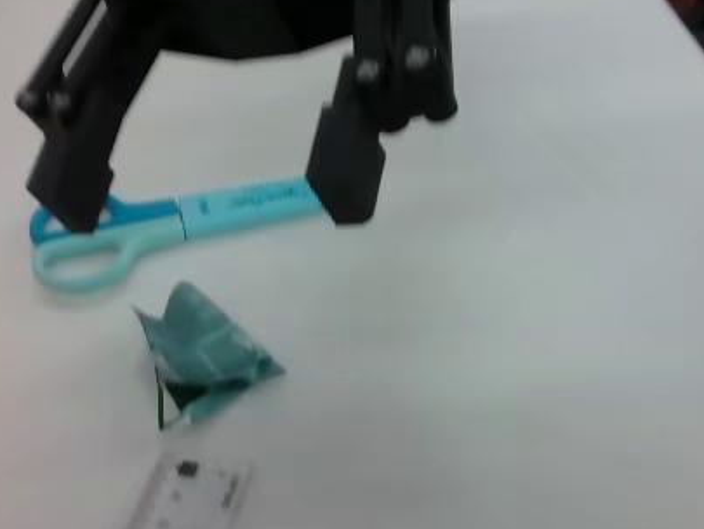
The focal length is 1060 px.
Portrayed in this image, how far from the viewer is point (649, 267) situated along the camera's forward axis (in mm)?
362

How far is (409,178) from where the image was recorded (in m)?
0.396

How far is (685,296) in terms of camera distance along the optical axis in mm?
352

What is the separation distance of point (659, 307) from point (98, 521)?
0.188 metres

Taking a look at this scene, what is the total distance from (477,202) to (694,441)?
116 millimetres

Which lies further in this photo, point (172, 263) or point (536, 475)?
point (172, 263)

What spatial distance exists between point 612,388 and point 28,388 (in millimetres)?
181

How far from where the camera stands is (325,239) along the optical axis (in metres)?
0.375

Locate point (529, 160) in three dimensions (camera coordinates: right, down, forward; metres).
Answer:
(0.066, -0.039, 0.402)

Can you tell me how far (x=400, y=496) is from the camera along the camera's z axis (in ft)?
0.988

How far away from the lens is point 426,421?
1.047 feet

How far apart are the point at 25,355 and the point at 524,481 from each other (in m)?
0.162

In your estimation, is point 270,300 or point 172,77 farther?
point 172,77

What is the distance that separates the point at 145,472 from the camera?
0.307 metres

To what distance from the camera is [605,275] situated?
35.9cm

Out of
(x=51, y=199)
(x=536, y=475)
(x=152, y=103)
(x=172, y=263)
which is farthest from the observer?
(x=152, y=103)

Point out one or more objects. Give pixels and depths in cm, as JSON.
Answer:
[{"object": "plastic scrap", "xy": [204, 364], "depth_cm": 32.6}, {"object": "scissors", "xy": [174, 216], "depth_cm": 37.6}]

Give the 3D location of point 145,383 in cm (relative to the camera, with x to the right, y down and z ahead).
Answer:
(-6.5, 3.8, 33.1)
